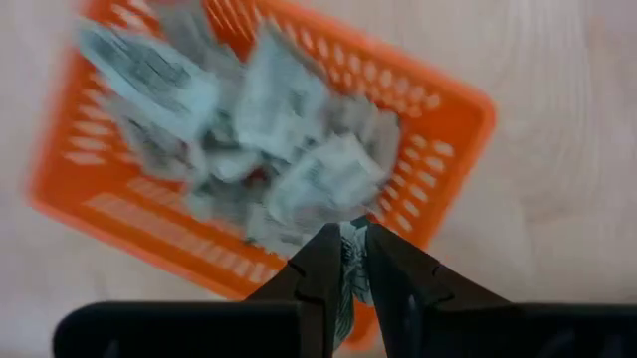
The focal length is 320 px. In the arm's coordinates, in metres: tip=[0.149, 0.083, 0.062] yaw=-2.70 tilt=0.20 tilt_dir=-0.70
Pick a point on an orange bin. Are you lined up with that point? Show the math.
Orange bin: pixel (94, 192)
Spot straight below the gripper: (350, 204)
Error right in the picture ≈ -0.115 m
Error up in the picture ≈ 0.008 m
Picture right, in the arm's axes = (cos(yaw), sin(yaw)) = (cos(-2.70), sin(-2.70)) = (-0.904, -0.427)
Picture up, in the arm's axes = (-sin(yaw), cos(yaw)) = (0.427, -0.904)
Move = error right × picture right + error up × picture up = -0.115 × (-0.904, -0.427) + 0.008 × (0.427, -0.904) = (0.107, 0.042) m
New position = tip + move = (0.149, 0.083) + (0.107, 0.042) = (0.256, 0.125) m
Length of the move = √(0.107² + 0.042²) = 0.115 m
Lined up (within 0.02 m)? 0.115 ≥ 0.02, so no
